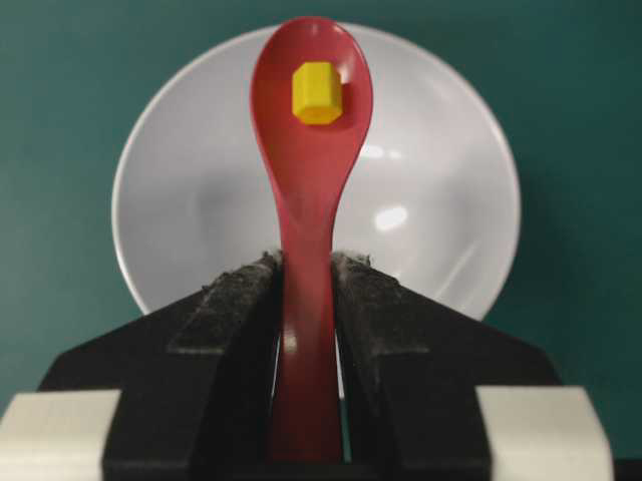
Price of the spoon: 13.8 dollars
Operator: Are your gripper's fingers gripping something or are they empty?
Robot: They are gripping the handle of a red spoon.
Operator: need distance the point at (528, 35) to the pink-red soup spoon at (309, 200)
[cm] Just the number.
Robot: 23.8
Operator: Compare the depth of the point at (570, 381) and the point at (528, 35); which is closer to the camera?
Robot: point at (570, 381)
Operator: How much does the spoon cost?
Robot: The spoon costs 13.8 dollars.
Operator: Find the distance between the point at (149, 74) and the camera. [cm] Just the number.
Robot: 34.2
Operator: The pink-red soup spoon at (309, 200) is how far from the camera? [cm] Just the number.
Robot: 16.7
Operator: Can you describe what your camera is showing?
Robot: My black gripper fingers hold a red spoon carrying a small yellow block above a white round dish on a dark green surface.
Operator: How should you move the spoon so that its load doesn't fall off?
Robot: Keep the bowl of the spoon level and move it slowly and smoothly so the yellow piece stays on.
